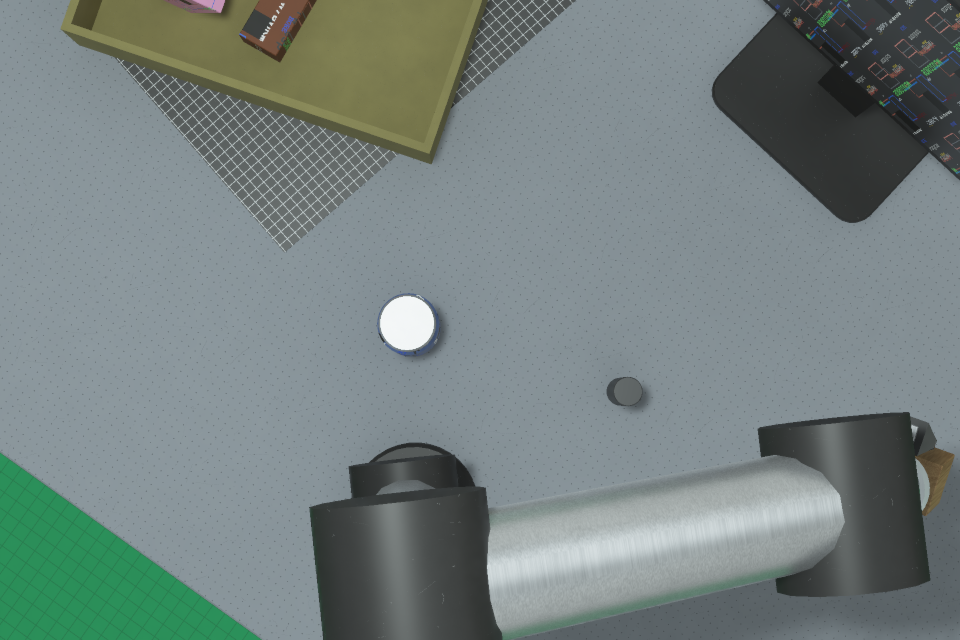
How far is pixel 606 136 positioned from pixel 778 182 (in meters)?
0.190

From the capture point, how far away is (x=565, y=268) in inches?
66.60

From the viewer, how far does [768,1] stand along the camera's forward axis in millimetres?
1569

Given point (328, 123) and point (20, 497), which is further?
point (20, 497)

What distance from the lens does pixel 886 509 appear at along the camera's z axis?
1015mm

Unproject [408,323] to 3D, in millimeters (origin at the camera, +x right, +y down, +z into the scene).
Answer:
(-72, 4, 1589)

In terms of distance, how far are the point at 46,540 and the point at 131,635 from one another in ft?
0.640

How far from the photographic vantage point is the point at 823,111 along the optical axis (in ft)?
5.543

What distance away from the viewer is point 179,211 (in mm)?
1695

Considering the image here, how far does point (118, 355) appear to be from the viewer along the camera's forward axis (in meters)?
1.687

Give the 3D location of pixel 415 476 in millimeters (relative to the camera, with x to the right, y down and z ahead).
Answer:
(-59, 144, 1457)

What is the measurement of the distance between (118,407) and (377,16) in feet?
1.640

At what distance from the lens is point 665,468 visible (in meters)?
1.681

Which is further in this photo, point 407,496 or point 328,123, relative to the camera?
point 328,123

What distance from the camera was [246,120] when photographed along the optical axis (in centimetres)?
169.8

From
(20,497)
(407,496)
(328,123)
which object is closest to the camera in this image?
(407,496)

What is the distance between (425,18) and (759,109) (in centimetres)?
36.9
